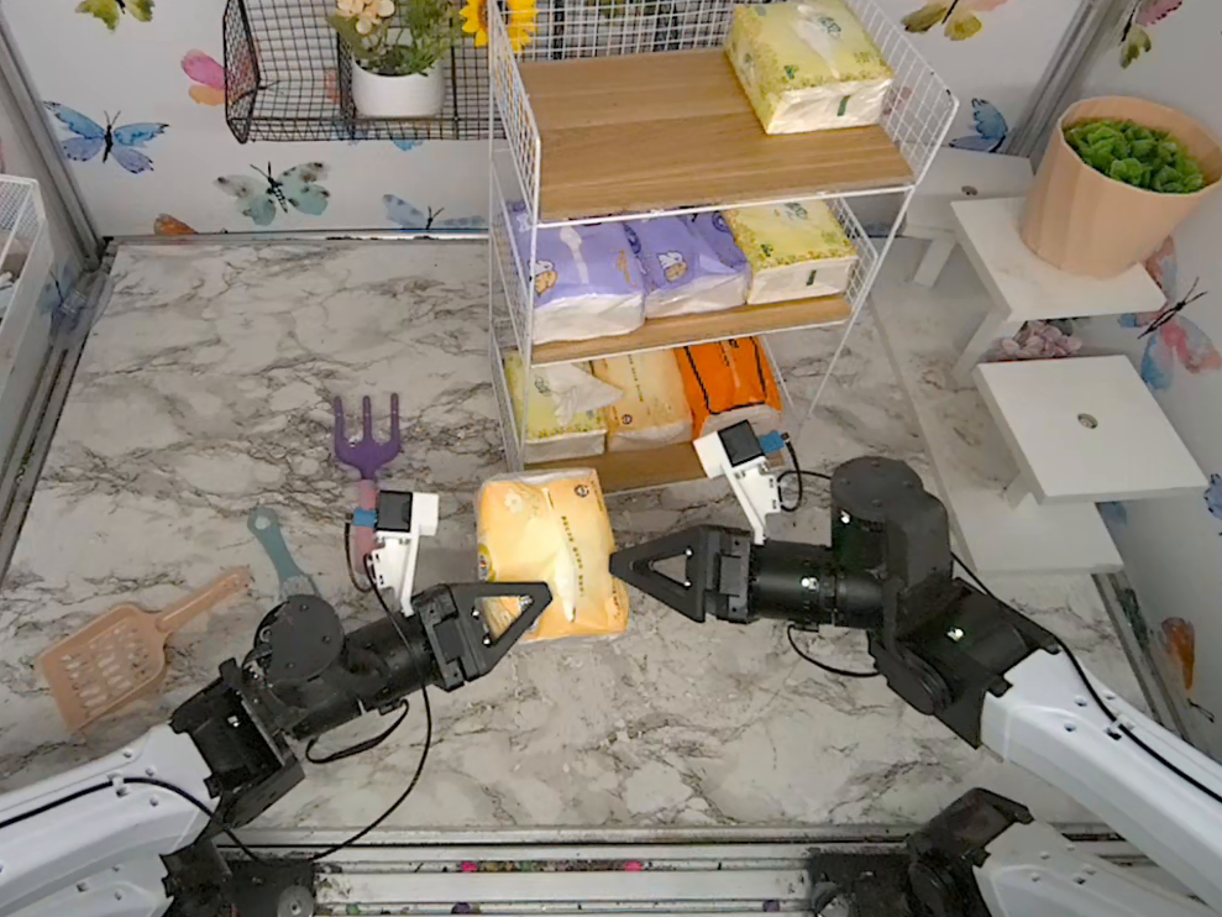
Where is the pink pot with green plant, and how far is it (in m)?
(1116, 176), 0.795 m
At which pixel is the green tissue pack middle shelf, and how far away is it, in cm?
(807, 251), 80.1 cm
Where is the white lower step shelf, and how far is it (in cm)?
(1080, 429), 86.3 cm
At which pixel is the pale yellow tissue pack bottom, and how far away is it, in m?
(546, 397), 1.000 m
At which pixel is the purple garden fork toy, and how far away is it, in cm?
(368, 455), 102.6 cm
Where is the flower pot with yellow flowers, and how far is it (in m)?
(392, 12), 0.867 m
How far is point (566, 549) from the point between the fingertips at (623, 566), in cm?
5.8
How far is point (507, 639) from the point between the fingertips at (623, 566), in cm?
11.1
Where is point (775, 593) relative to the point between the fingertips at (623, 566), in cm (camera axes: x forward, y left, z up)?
-6.3, -9.9, -0.4
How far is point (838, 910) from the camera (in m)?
0.744
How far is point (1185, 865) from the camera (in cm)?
47.4
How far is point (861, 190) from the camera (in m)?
0.714
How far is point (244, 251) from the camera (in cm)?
122.7
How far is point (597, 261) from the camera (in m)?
0.790
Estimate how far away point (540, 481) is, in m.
0.722
